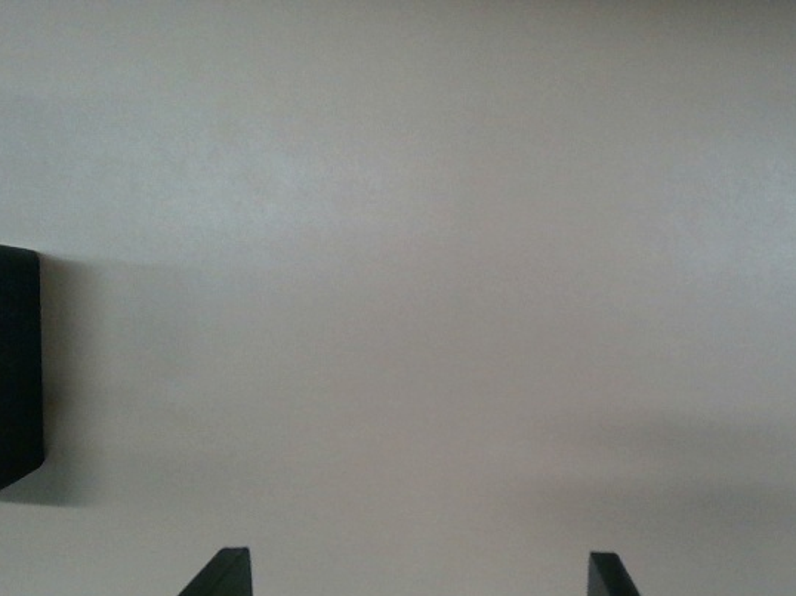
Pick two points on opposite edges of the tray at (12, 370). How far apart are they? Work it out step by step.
Physical span ≈ 21.8 cm
Edge pixels: (16, 247), (16, 481)
Span in the image = 481 - 247 = 234 px
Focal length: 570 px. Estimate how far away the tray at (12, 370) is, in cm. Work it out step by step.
Depth = focal length * physical span / span in the image = 570 * 21.8 / 234 = 53.1 cm
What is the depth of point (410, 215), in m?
0.548
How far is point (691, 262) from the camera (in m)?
0.552
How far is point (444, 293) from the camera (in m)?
0.558
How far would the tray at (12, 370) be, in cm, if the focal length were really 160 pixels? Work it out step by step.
Depth = focal length * physical span / span in the image = 160 * 21.8 / 234 = 14.9 cm
